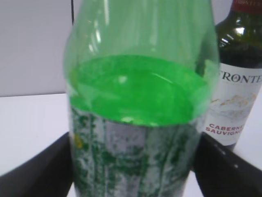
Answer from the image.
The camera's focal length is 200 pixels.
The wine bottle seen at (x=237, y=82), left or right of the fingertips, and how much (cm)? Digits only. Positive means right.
8.9
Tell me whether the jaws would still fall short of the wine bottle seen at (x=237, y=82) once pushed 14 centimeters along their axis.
nope
